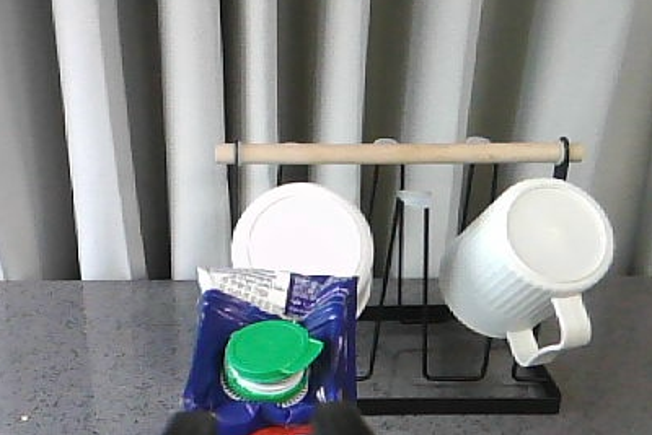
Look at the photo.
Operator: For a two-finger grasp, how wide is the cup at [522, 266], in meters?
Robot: 0.111
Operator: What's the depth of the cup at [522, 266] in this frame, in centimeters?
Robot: 46.5
